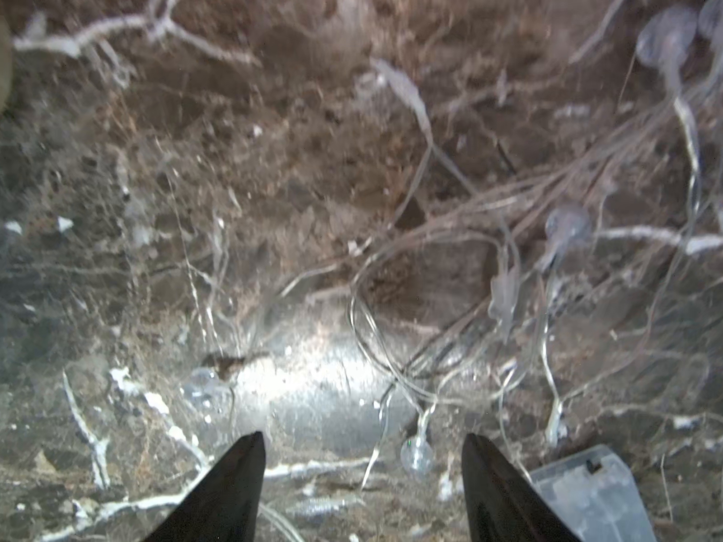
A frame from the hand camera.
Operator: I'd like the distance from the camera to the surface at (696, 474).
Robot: 15.9 cm
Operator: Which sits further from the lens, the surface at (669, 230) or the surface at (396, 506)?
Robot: the surface at (396, 506)
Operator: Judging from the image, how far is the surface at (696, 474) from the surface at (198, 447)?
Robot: 27.3 cm
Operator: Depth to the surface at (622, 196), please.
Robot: 14.0 cm
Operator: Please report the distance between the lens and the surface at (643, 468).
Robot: 16.0 cm
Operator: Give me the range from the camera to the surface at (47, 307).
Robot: 16.5 cm
